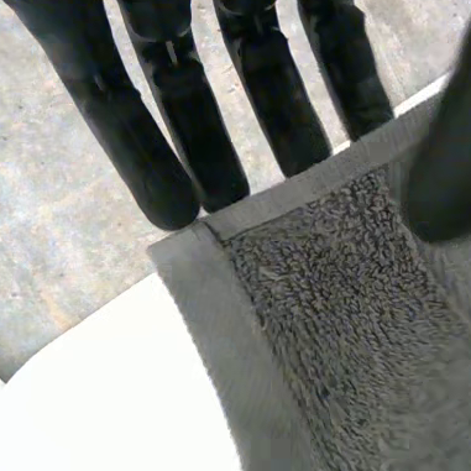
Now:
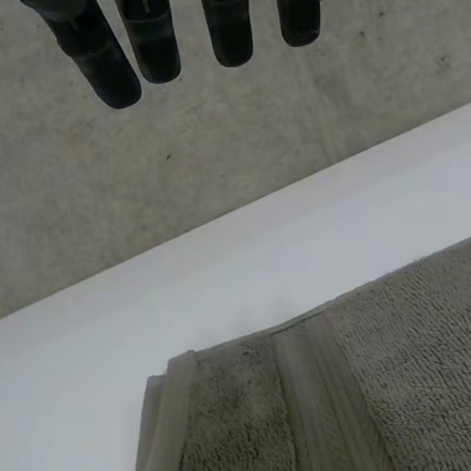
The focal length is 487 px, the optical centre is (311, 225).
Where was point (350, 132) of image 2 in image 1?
[416, 63]
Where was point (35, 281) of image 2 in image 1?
[100, 282]
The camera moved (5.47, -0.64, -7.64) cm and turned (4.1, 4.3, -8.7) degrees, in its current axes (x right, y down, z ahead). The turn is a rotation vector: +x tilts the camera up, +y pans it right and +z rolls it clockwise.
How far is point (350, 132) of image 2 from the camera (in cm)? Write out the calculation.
In image 1: (416, 63)
Lens distortion: small
Without the rotation = (416, 63) rotated by (-4.1, -4.3, 8.7) degrees = (397, 117)
Disparity in x = 397 - 350 = 47 px
Pixels from centre = 397 - 311 = 86 px
Depth = (focal length × move right - pixels from centre × move ahead) / disparity = (487 × 5.47 - 86 × (-7.64)) / 47 = (2663.89 - (-657.04)) / 47 = 3320.93 / 47 = 70.7 cm
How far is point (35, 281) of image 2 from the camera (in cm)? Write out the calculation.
In image 1: (100, 282)
Lens distortion: small
Without the rotation = (100, 282) rotated by (-4.1, -4.3, 8.7) degrees = (44, 283)
Disparity in x = 44 - 35 = 9 px, too small to triangulate
Estimated depth ≈ 60.2 cm
